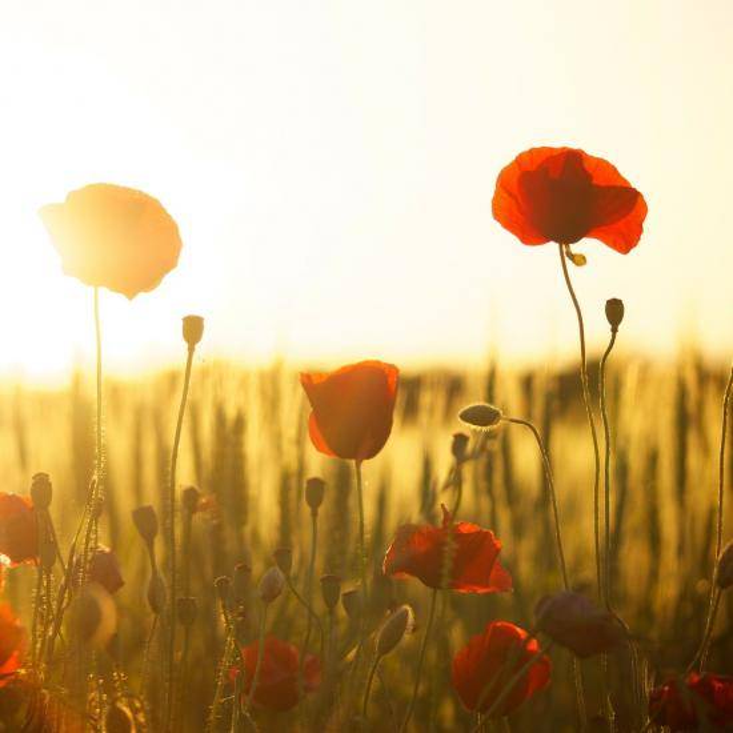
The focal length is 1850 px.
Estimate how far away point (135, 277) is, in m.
0.888
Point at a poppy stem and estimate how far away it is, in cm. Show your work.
Position in the image: (588, 415)
Endpoints: (564, 244), (601, 596)
Size in pixels = sqrt((601 - 564)^2 + (596 - 244)^2) = 354 px
True size ≈ 15.6 cm
Depth = focal length * true size / size in pixels = 1850 * 15.6 / 354 = 81.5 cm
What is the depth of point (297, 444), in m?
1.194
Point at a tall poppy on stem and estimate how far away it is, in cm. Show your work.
Position in the image: (568, 219)
Endpoints: (560, 151), (600, 591)
Size in pixels = sqrt((600 - 560)^2 + (591 - 151)^2) = 442 px
True size ≈ 22.0 cm
Depth = focal length * true size / size in pixels = 1850 * 22.0 / 442 = 92.1 cm
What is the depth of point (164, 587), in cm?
84.2
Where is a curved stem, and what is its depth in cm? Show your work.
Position in the image: (551, 493)
Endpoints: (527, 420), (568, 588)
Size in pixels = sqrt((568 - 527)^2 + (588 - 420)^2) = 173 px
True size ≈ 7.4 cm
Depth = focal length * true size / size in pixels = 1850 * 7.4 / 173 = 79.1 cm
